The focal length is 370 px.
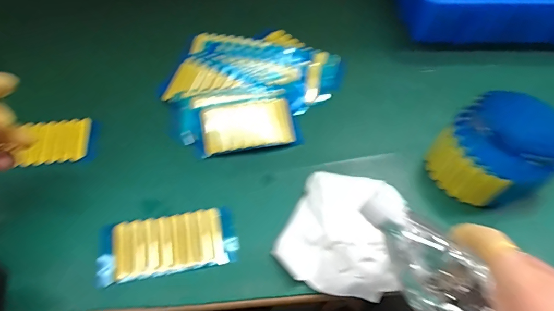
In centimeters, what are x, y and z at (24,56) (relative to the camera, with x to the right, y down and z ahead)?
(-30.7, -12.1, 43.6)

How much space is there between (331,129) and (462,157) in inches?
5.03

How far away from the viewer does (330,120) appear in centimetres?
40.8

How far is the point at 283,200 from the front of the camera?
1.150 ft

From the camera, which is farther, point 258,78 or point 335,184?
point 258,78

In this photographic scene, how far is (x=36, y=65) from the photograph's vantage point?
1.562ft

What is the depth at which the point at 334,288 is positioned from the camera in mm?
307

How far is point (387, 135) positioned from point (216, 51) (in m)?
0.212

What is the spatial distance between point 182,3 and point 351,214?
0.507 metres

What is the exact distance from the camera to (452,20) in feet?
1.478

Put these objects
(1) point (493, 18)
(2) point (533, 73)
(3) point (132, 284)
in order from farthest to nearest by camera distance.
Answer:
(2) point (533, 73) → (1) point (493, 18) → (3) point (132, 284)

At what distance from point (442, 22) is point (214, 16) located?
46.1cm

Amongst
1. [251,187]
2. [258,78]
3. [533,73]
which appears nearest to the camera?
[251,187]

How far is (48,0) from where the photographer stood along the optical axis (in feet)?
1.265

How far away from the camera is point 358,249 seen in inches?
12.89

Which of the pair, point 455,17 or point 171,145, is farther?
point 455,17

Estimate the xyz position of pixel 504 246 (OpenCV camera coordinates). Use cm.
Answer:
(14.6, 5.9, 24.6)

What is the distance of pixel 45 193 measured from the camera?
1.069 ft

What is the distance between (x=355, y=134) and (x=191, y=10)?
1.460ft

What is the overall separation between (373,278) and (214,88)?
24.1 cm

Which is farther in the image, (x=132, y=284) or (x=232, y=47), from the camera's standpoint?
(x=232, y=47)

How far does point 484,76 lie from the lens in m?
0.487

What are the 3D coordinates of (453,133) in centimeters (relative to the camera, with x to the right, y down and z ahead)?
(16.5, -2.1, 35.3)
